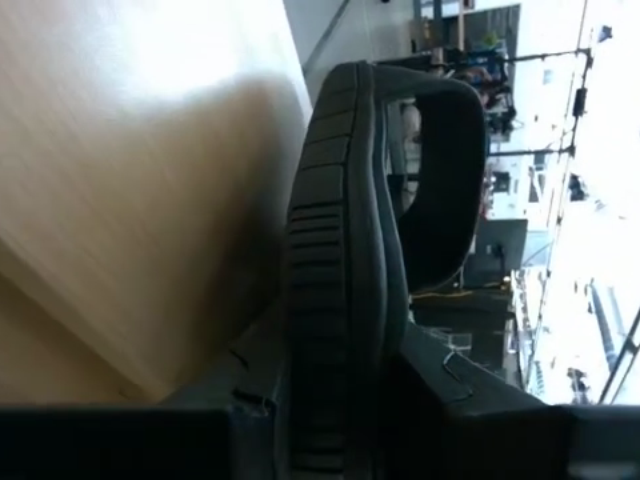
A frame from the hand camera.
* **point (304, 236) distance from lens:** 0.090 m
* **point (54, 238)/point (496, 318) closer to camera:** point (54, 238)
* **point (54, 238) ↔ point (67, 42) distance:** 0.048 m
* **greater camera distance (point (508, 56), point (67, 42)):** point (508, 56)
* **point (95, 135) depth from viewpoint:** 0.110 m
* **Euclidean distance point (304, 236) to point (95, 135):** 0.065 m
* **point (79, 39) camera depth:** 0.105 m
